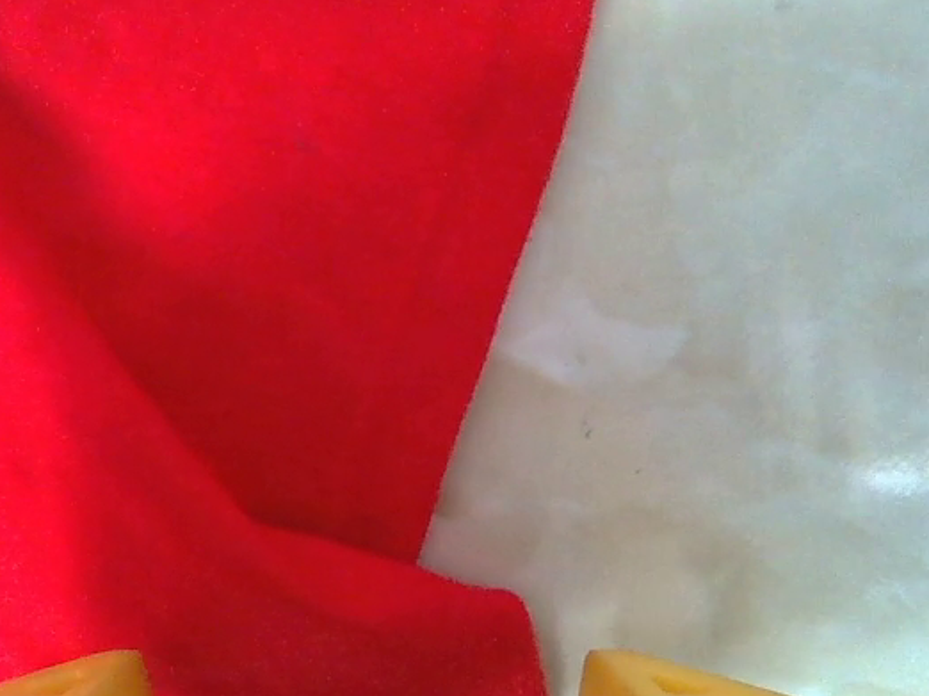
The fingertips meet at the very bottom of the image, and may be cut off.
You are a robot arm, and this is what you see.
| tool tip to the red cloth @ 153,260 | 6.2 centimetres |
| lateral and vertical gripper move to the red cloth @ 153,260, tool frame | left: 2.7 centimetres, up: 5.2 centimetres |
